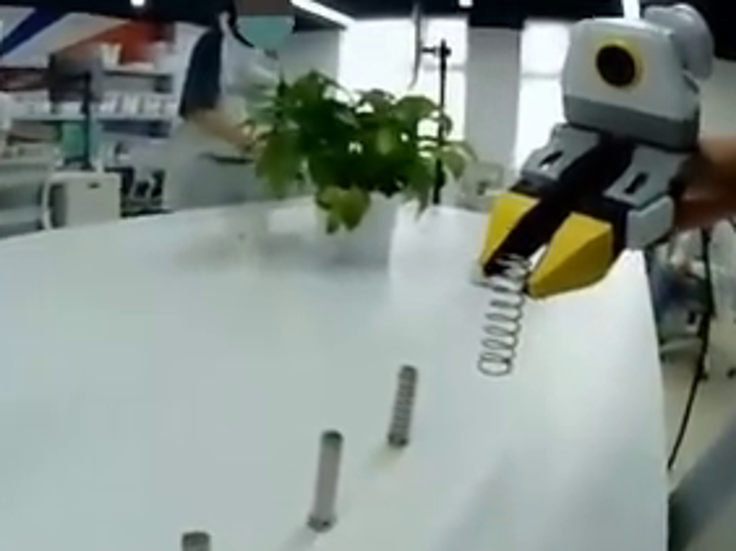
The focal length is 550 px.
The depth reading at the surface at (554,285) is 21.9cm.
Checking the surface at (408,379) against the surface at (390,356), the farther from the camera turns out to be the surface at (390,356).
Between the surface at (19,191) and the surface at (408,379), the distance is 291.5cm.
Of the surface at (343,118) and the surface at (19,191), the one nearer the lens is the surface at (343,118).
